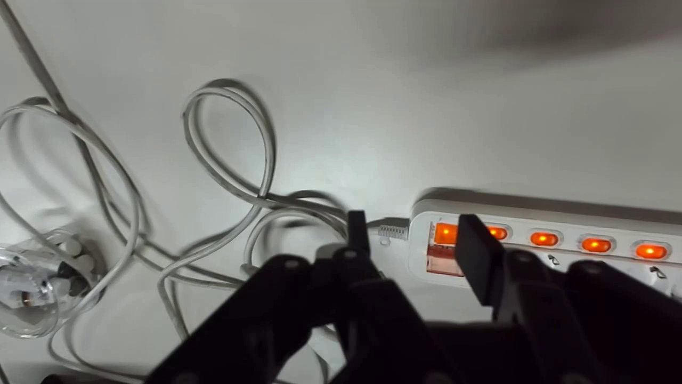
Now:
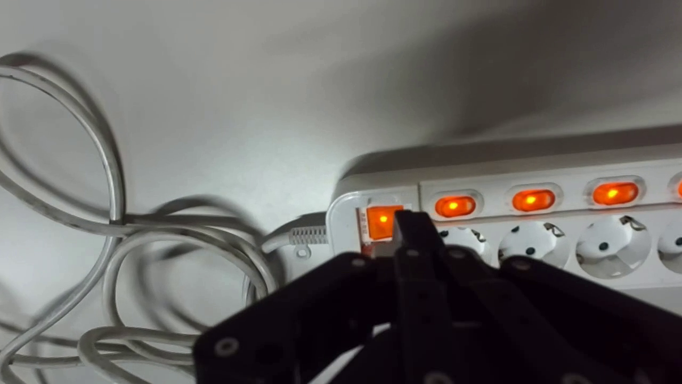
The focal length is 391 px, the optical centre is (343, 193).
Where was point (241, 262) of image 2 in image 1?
[344, 240]
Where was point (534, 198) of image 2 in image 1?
[544, 238]
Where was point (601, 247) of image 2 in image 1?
hidden
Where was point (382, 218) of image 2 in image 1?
[445, 231]
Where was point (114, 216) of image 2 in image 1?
[261, 193]
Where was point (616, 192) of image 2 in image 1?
[597, 244]
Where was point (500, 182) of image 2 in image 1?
[525, 224]
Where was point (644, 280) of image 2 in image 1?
hidden
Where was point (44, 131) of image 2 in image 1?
[231, 130]
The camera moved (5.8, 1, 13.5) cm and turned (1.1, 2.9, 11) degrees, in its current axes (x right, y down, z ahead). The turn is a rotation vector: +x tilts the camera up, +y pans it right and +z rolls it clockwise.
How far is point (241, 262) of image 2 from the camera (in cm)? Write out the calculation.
In image 1: (344, 240)
Lens distortion: small
With the camera's turn undone = (344, 240) rotated by (-1.1, -2.9, -11) degrees = (334, 248)
Shift in x = 334 - 241 = 93 px
Pixels from centre = 334 - 343 = -9 px
Depth = (focal length × move right - pixels from centre × move ahead) / shift = (391 × 5.8 - (-9) × 13.5) / 93 = (2267.8 - (-121.5)) / 93 = 2389.3 / 93 = 25.7 cm
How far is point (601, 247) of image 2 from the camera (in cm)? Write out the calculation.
In image 1: hidden, so can't triangulate
Estimated depth ≈ 23.5 cm
